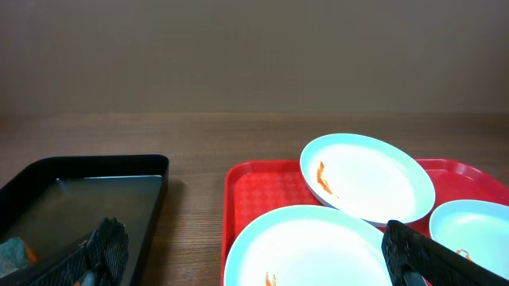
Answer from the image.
- the tray @ column 266, row 187 forward separation from fingertips along the tool axis (inches): 9.5
- the pale mint-white plate @ column 380, row 185 forward separation from fingertips along the tool axis (inches): 9.6
- side shift to align with the pale mint-white plate @ column 380, row 185 (inches; count right as positive): +7.3
- the tray @ column 266, row 187 left/right of gripper: right
